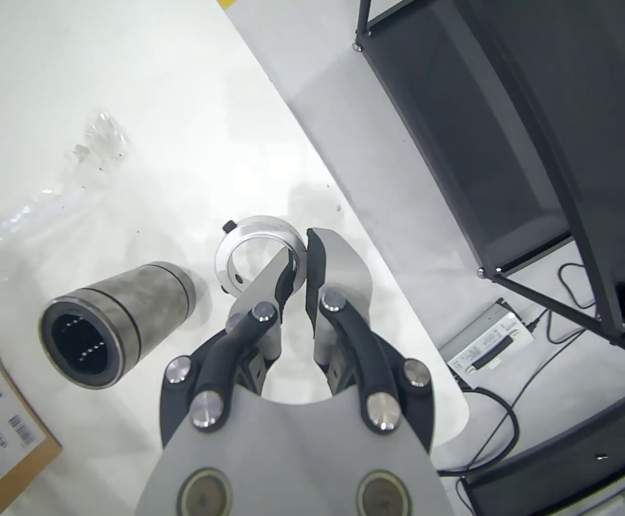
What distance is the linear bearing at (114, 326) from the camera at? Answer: 4.2 inches
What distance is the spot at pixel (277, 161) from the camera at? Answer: 5.9 inches
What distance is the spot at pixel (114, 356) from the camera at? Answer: 4.2 inches
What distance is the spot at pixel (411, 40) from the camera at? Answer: 23.3 inches
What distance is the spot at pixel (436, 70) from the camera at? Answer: 23.3 inches
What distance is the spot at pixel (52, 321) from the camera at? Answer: 4.3 inches
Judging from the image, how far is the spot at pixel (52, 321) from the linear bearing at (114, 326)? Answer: 1.5 inches
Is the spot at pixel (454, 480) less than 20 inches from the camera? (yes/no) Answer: no
